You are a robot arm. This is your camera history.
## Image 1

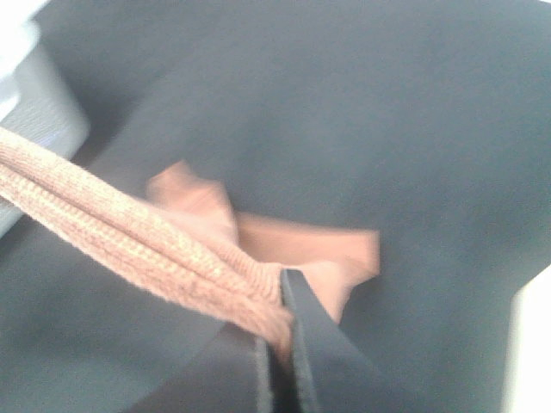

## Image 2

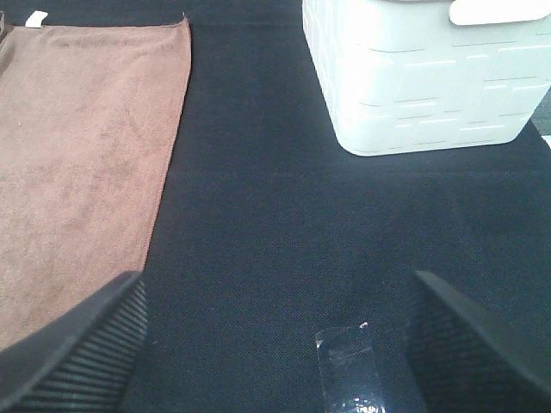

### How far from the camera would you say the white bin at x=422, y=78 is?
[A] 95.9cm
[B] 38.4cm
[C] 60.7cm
[B]

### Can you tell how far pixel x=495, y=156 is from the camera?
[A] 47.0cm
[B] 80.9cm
[A]

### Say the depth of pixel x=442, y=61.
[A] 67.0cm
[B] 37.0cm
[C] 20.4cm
[B]

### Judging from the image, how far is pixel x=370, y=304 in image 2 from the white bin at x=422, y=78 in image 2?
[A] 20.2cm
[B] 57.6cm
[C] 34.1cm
[A]

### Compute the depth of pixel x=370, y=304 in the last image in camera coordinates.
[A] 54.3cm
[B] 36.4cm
[B]

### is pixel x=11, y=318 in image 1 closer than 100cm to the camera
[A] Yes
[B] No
[A]

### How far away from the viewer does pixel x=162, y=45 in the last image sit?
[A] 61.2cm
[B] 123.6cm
[A]

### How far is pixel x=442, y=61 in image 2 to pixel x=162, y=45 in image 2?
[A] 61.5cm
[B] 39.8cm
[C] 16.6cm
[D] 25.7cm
[B]

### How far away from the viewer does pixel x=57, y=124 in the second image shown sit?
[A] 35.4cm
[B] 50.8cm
[B]

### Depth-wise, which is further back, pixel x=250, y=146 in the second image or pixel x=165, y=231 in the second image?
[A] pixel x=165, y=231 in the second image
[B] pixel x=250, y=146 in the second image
[B]

